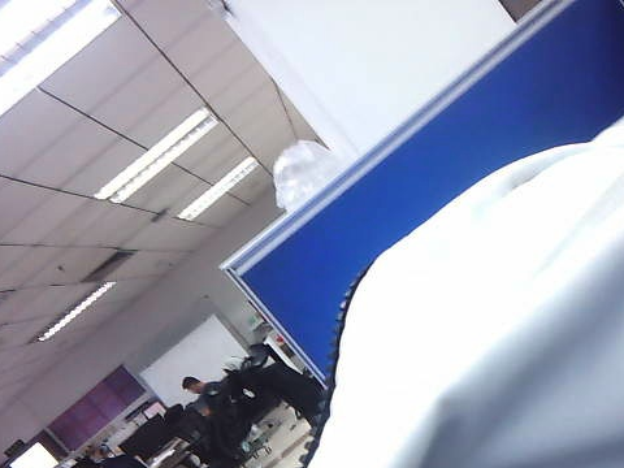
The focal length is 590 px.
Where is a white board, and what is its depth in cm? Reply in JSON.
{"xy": [200, 356], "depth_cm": 400.5}
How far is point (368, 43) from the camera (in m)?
1.656
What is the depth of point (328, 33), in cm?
167.4
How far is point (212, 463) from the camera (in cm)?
350.2
